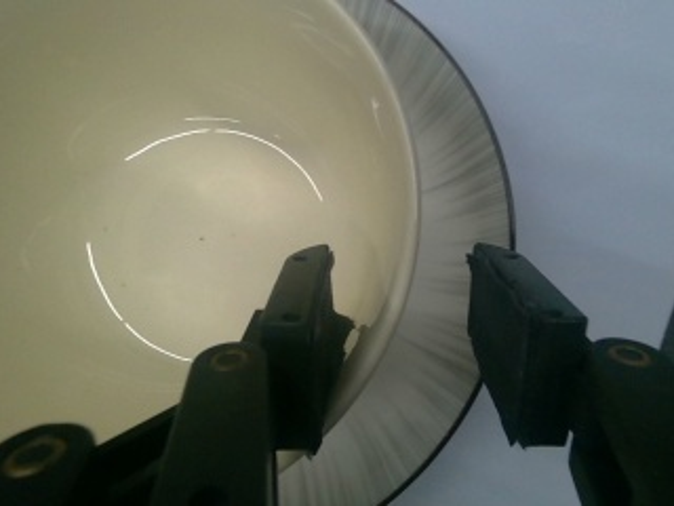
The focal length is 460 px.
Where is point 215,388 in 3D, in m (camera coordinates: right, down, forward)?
(-0.016, 0.018, 0.061)

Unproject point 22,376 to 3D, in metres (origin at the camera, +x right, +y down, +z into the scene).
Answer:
(-0.087, 0.034, 0.131)

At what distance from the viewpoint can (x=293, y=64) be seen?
10.0cm

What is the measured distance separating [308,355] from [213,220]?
0.282 ft

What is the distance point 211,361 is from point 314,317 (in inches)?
0.63

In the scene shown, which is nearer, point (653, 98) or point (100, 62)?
point (100, 62)

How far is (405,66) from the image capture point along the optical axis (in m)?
0.14

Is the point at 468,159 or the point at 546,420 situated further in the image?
the point at 468,159

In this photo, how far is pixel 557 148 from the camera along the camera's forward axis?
159 mm

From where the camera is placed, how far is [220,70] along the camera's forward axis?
0.12 metres

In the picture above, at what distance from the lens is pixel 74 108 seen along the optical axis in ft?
0.41

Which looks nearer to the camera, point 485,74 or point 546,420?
point 546,420

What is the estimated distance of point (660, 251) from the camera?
15.1cm

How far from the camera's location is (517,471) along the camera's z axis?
0.15 meters

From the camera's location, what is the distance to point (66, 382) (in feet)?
0.44

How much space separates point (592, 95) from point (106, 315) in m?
0.18

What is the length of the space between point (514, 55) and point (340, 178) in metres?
0.10

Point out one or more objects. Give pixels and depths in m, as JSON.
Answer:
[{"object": "plate", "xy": [453, 211], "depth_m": 0.139}, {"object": "bowl", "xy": [159, 190], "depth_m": 0.147}]
